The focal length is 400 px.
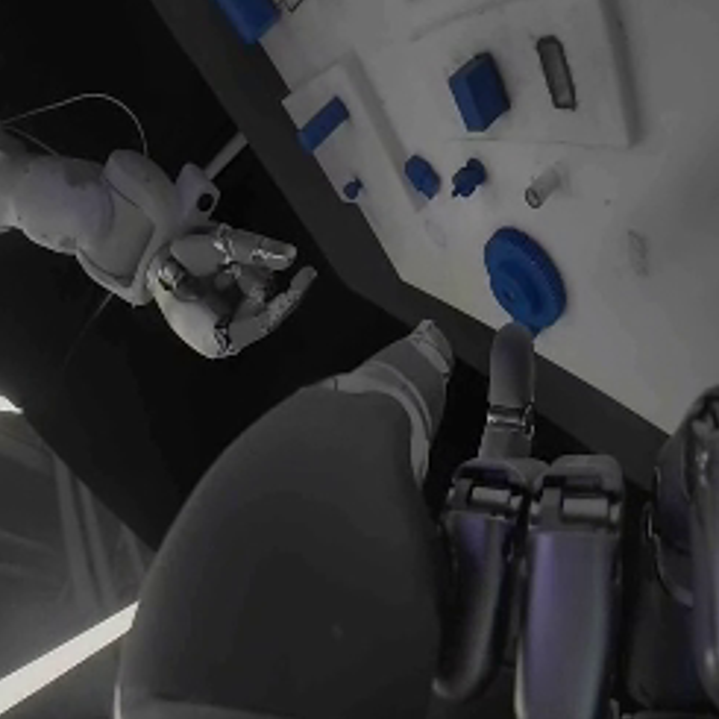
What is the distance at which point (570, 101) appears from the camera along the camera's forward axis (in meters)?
0.127

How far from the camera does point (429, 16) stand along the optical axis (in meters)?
0.169

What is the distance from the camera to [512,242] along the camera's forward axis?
219mm

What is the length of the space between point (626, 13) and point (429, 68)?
0.106 metres

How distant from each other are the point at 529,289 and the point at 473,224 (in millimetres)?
62

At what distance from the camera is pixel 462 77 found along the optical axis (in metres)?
0.148

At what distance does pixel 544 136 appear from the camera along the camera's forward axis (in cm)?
15.1

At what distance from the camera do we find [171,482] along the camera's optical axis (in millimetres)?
1379

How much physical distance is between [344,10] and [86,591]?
3.051m

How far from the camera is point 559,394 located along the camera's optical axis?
318mm

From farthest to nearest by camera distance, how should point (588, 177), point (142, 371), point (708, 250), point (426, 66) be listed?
point (142, 371) > point (426, 66) > point (588, 177) > point (708, 250)

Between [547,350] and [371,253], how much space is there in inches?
11.34

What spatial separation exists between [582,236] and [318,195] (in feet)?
1.392

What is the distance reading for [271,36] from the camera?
0.317 m

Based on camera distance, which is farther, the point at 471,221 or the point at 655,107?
the point at 471,221

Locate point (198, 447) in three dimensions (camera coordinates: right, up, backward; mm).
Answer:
(-577, -238, -1348)

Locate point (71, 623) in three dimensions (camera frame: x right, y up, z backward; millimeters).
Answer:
(-1956, -1306, -2036)

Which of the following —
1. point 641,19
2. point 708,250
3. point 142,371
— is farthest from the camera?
point 142,371

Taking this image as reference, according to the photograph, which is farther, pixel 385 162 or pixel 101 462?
pixel 101 462

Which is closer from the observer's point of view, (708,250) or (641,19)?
(641,19)

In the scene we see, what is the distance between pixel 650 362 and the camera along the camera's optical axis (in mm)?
183

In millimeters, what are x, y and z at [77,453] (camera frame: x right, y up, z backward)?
(-1091, -253, -1319)

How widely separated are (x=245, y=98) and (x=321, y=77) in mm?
304
